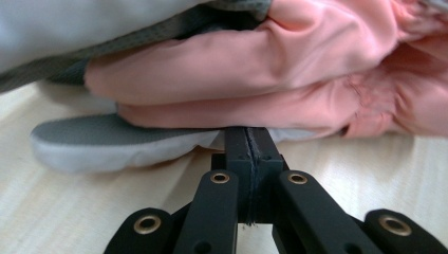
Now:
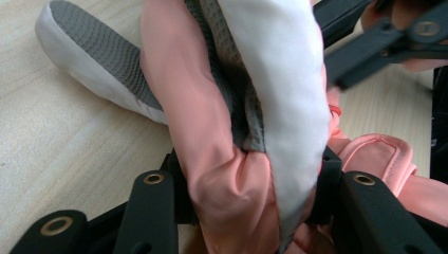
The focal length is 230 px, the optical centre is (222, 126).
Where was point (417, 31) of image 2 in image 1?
out of view
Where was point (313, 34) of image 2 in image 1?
out of view
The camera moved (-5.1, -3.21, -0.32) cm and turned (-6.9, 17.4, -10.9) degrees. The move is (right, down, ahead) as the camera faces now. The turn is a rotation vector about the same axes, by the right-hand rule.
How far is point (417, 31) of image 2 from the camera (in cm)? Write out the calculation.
Match in image 1: out of view, so can't triangulate
Estimated depth: about 7.9 cm
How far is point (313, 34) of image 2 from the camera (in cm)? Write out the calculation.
Match in image 1: out of view, so can't triangulate
Estimated depth: about 5.8 cm
